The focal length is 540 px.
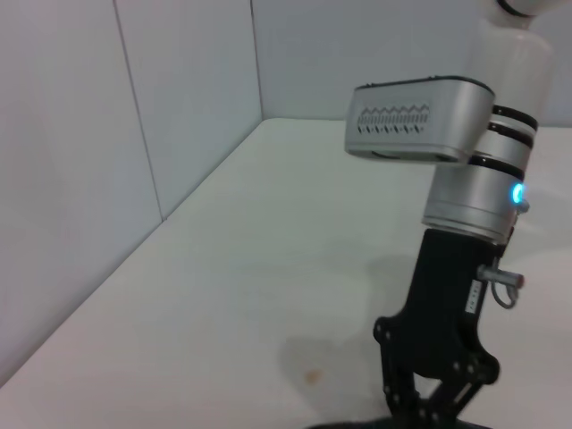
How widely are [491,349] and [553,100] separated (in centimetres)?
54.0

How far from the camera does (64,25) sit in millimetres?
518

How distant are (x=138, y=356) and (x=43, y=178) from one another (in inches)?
7.51

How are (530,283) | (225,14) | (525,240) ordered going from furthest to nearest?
1. (225,14)
2. (525,240)
3. (530,283)

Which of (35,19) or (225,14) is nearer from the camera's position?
(35,19)

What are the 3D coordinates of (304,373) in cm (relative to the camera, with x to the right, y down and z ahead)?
(2.1, 13.8, 48.0)

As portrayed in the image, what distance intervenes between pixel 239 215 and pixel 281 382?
0.29 metres

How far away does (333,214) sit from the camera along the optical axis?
0.71 metres

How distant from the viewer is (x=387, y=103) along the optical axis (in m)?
0.35

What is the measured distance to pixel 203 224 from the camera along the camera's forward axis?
27.97 inches

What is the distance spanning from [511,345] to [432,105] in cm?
27.3

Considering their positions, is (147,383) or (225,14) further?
(225,14)

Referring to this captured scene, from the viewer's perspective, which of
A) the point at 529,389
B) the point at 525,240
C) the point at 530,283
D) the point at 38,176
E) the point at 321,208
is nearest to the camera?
the point at 529,389

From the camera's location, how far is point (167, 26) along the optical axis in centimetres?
68.0

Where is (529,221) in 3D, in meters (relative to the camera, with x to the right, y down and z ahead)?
(0.300, 0.005, 0.662)

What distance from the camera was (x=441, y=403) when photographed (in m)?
0.35

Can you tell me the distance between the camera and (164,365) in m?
0.50

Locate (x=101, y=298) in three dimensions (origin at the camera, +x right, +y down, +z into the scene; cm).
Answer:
(-19.4, 8.8, 59.4)

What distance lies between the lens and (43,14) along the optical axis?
0.49m

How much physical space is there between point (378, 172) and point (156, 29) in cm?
36.4

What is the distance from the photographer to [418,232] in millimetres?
658

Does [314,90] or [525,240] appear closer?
[525,240]

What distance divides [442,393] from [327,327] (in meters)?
0.19
